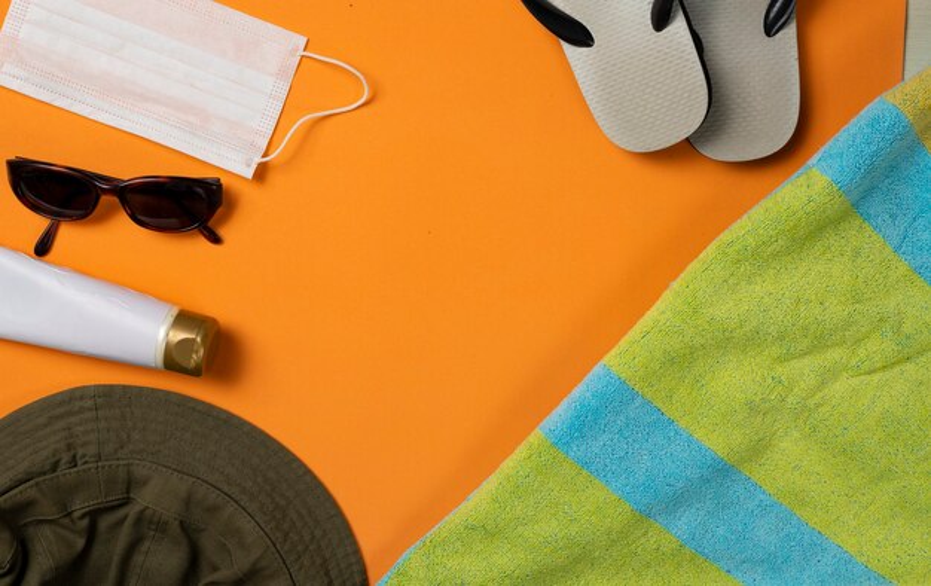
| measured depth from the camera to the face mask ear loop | 37 inches |
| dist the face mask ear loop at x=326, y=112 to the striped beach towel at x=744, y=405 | 13 inches |
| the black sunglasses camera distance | 36 inches |
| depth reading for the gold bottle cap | 36 inches |
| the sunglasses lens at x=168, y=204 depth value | 36 inches |
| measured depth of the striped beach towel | 34 inches |
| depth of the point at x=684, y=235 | 38 inches |
